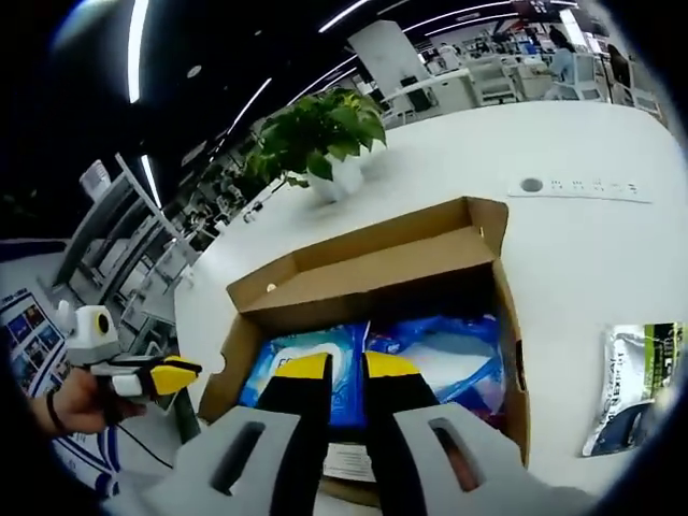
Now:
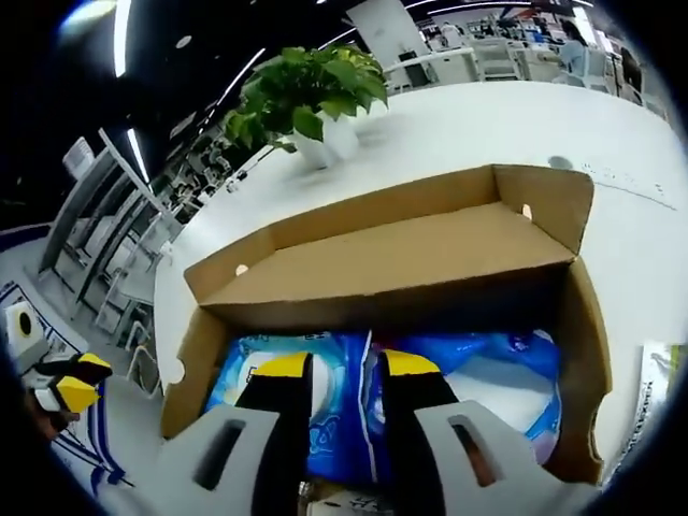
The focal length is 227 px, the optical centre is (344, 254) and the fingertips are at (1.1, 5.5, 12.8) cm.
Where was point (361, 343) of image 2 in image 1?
[363, 331]
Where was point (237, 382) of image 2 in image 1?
[267, 374]
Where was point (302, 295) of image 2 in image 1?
[323, 299]
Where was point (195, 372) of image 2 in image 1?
[233, 366]
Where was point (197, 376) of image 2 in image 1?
[234, 369]
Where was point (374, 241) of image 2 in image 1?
[373, 262]
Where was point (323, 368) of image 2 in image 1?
[338, 353]
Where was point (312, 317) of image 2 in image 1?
[329, 315]
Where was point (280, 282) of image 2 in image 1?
[304, 290]
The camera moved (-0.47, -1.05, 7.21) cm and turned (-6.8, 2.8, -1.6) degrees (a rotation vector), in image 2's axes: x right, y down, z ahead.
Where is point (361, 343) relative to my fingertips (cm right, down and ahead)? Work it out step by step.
Match in image 1: (363, 331)
Lens distortion: small
Without the rotation = (363, 331) rotated by (6.8, -2.8, 1.6) degrees = (350, 302)
Shift in y = 302 - 343 = -41 px
Pixels from centre = 302 - 254 = 48 px
Depth = (focal length · move down - pixels from centre · move ahead) / shift = (227 · (-1.05) - 48 · 7.21) / (-41) = (-238.35 - 346.08) / (-41) = -584.43 / (-41) = 14.3 cm
Right of the camera ≈ 1.1 cm
Down from the camera ≈ 6.0 cm
From the fingertips = (right, down, depth) - fingertips = (1.1, 6.0, 14.3) - (1.1, 5.5, 12.8) = (0.0, 0.5, 1.5) cm
If I closed now, would that point be between the fingertips? maybe
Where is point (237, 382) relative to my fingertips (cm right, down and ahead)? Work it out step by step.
Match in image 1: (267, 374)
Lens distortion: too large to triangulate
Estimated depth ≈ 17.8 cm
Right of the camera ≈ -10.6 cm
Down from the camera ≈ 12.6 cm
From the fingertips = (right, down, depth) - fingertips = (-10.6, 12.6, 17.8) - (1.1, 5.5, 12.8) = (-11.7, 7.1, 5.0) cm
If I closed now, would that point be between the fingertips? no
